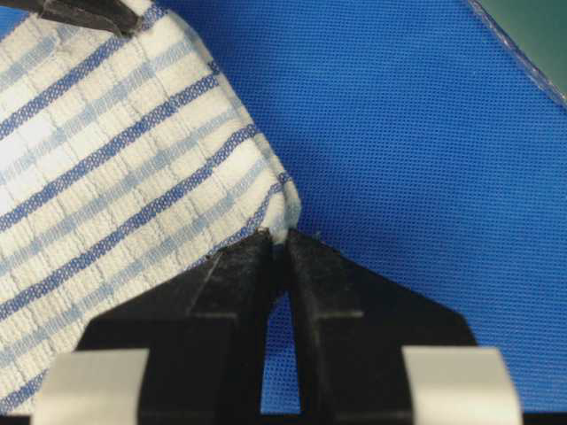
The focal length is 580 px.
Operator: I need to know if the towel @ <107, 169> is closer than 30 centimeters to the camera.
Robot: Yes
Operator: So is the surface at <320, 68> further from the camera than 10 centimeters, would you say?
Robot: Yes
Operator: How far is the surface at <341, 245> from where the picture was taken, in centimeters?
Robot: About 19.7 centimeters
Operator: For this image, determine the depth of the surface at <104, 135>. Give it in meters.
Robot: About 0.196 meters
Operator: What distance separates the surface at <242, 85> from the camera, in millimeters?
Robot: About 212 millimeters
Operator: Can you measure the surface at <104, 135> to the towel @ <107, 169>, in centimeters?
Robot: About 1.2 centimeters
